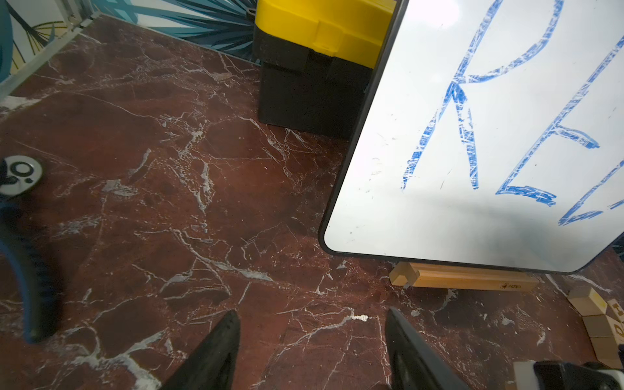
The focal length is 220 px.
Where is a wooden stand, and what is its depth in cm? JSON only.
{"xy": [423, 275], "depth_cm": 23.1}
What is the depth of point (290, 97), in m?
0.306
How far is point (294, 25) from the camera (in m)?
0.225
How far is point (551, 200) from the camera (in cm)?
23.4
